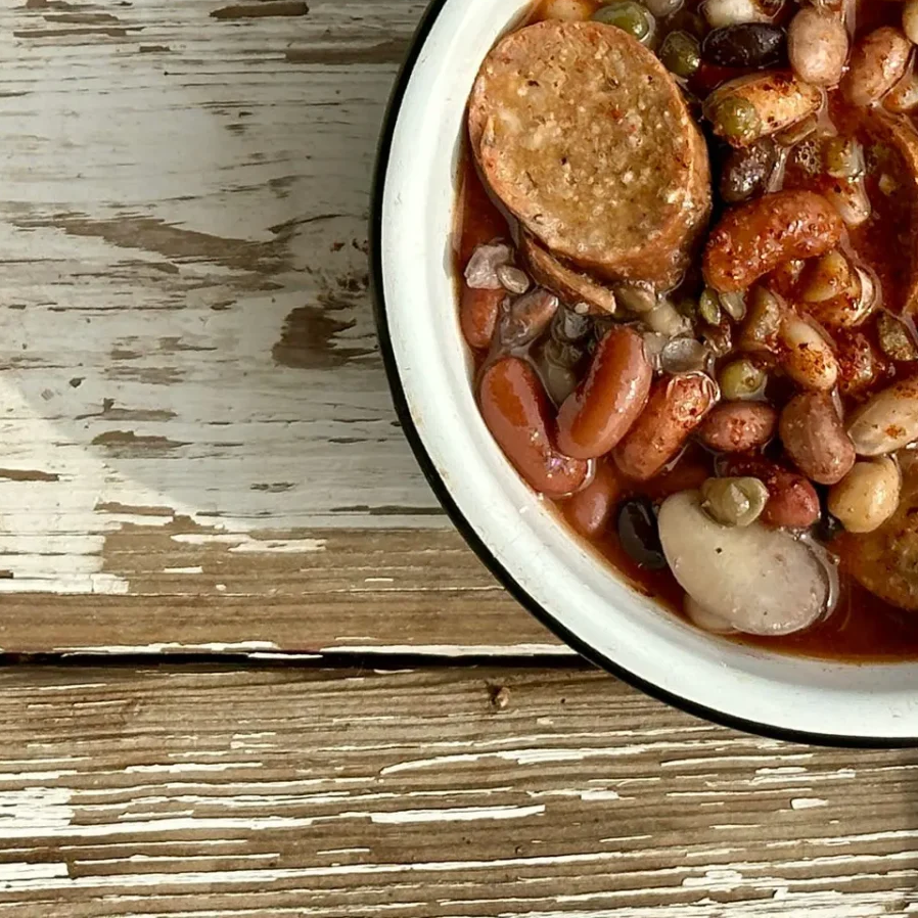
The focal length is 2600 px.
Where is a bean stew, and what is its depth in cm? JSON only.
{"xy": [873, 245], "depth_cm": 37.2}
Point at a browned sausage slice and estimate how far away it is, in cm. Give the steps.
Pixel: (593, 149)
Edge pixels: (506, 37), (683, 269)
Size in pixels = sqrt((683 - 506)^2 + (269 - 37)^2) = 292 px
Physical size: about 4.1 cm
Depth = focal length * physical size / size in pixels = 2600 * 4.1 / 292 = 36.5 cm
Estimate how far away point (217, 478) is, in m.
0.42
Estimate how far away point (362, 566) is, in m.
0.42
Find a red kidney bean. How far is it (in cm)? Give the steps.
Pixel: (767, 237)
Edge pixels: (704, 267), (832, 208)
Size in pixels = sqrt((832 - 704)^2 + (267 - 208)^2) = 141 px
Physical size: about 2.0 cm
Depth = focal length * physical size / size in pixels = 2600 * 2.0 / 141 = 36.9 cm
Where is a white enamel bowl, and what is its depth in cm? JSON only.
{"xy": [540, 525], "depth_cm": 36.9}
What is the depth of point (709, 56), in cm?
37.0
